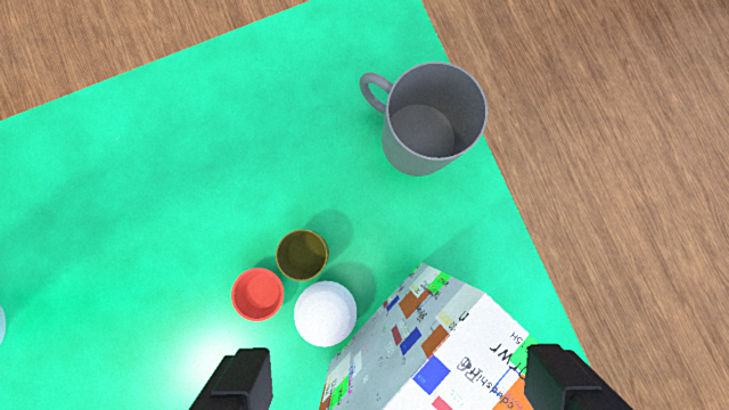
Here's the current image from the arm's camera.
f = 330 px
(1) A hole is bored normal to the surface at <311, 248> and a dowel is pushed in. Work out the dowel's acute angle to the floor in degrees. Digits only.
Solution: 90
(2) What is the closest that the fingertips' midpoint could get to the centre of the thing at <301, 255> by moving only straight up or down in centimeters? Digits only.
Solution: 7.6
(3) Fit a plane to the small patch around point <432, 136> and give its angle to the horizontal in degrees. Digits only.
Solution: 0
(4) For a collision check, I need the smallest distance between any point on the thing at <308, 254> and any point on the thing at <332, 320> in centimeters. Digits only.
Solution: 0.7
